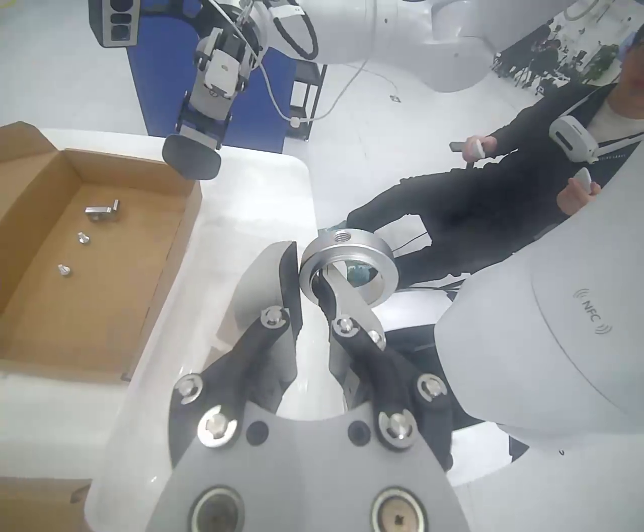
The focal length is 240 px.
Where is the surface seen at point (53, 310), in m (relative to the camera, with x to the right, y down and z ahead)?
(-0.338, 0.057, 0.292)

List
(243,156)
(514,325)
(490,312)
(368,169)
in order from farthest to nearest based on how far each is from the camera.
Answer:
(368,169), (243,156), (490,312), (514,325)

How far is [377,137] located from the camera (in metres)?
2.097

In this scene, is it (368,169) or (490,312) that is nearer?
(490,312)

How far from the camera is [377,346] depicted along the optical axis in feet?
0.277

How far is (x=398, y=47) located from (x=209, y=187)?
391mm

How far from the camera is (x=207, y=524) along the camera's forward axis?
0.044 m

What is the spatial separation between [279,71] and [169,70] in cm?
43.4

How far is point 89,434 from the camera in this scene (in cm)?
24.5

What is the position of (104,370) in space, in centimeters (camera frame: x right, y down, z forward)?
(-24.8, 12.4, 27.4)

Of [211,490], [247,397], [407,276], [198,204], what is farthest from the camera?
[407,276]

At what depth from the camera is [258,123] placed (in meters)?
1.123

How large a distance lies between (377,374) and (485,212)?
3.539ft

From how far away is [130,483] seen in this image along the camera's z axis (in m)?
0.233

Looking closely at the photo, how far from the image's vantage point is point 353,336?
0.288 ft

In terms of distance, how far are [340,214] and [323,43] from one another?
1.208 m

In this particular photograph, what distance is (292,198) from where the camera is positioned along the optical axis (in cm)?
50.9

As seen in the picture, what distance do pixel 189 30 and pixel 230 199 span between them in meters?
0.815

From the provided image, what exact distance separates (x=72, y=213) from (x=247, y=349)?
481 mm

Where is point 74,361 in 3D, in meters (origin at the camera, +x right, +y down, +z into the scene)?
(-0.285, 0.114, 0.270)

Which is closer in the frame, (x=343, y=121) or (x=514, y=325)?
(x=514, y=325)

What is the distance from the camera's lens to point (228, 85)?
0.227 meters

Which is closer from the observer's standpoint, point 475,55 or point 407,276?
point 475,55
